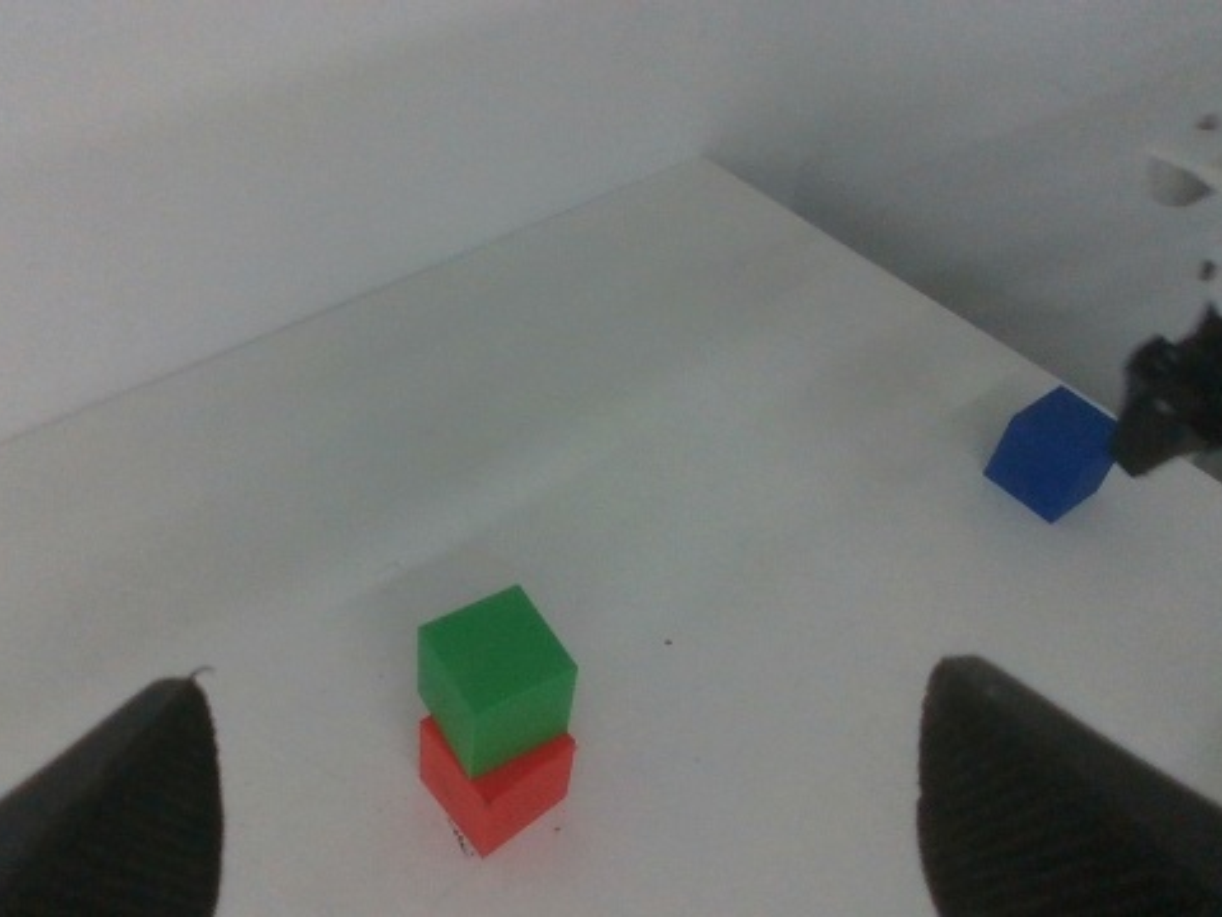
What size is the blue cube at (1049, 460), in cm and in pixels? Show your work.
Actual span ≈ 6.8 cm
Edges: (1020, 501), (1091, 405)
Span in pixels = √((1091 - 1020)² + (501 - 405)²) = 119 px
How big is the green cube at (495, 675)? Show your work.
Actual span ≈ 6.7 cm
Edges: (462, 609), (531, 748)
Span in pixels = √((531 - 462)² + (748 - 609)²) = 155 px
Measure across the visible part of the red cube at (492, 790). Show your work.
Actual span ≈ 6.3 cm
Edges: (424, 781), (560, 799)
Span in pixels = √((560 - 424)² + (799 - 781)²) = 137 px
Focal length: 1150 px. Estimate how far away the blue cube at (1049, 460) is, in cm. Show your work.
Distance = focal length · actual span / span in pixels = 1150 · 6.8 / 119 = 65.7 cm
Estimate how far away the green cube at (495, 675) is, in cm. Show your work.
Distance = focal length · actual span / span in pixels = 1150 · 6.7 / 155 = 49.7 cm
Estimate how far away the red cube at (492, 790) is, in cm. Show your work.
Distance = focal length · actual span / span in pixels = 1150 · 6.3 / 137 = 52.9 cm
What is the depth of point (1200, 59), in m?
0.77
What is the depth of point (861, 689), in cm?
59.4
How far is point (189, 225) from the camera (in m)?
0.69
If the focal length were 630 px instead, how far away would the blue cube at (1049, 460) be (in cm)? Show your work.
Distance = focal length · actual span / span in pixels = 630 · 6.8 / 119 = 36.0 cm
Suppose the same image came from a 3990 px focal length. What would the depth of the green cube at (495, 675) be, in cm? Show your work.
Distance = focal length · actual span / span in pixels = 3990 · 6.7 / 155 = 172.5 cm
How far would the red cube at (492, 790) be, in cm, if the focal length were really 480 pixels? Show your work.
Distance = focal length · actual span / span in pixels = 480 · 6.3 / 137 = 22.1 cm
